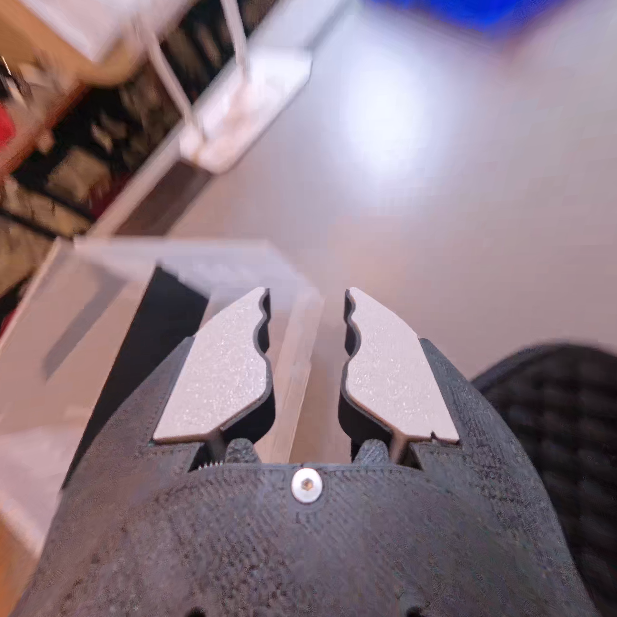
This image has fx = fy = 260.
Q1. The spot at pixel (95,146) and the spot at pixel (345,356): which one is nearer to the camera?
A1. The spot at pixel (345,356).

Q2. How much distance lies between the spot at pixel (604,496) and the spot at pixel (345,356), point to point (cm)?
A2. Roughly 16.1 cm.

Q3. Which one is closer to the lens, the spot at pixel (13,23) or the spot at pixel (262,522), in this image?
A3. The spot at pixel (262,522).

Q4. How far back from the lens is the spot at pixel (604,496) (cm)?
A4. Roughly 13.3 cm.

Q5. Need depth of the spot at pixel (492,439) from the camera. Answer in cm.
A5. Roughly 6.2 cm.

